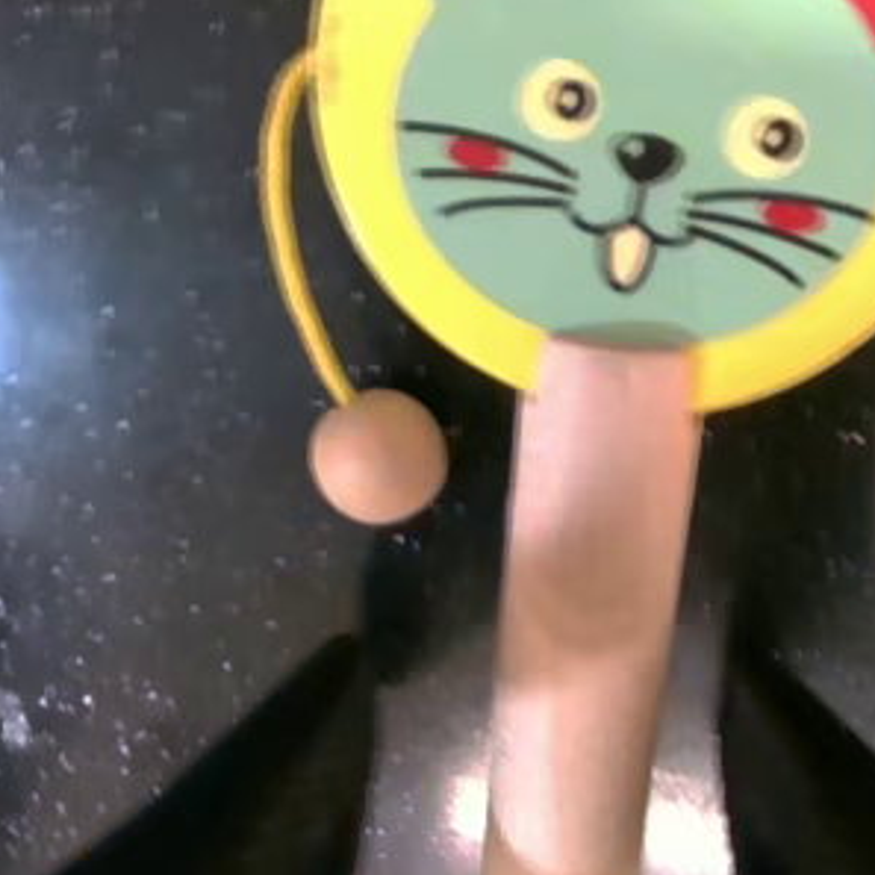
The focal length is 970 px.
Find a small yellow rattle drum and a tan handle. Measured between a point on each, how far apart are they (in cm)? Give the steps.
Small yellow rattle drum: at (652, 69), depth ≈ 6.1 cm
Tan handle: at (605, 416), depth ≈ 6.7 cm
Difference in the image plane ≈ 2.2 cm
Depth difference = 6.7 − 6.1 = 0.6 cm
Distance = √(difference in the image plane² + depth difference²) = √(2.2² + 0.6²) = 2.3 cm
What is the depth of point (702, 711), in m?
0.093
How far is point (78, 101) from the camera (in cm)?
8.0
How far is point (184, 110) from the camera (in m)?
0.079
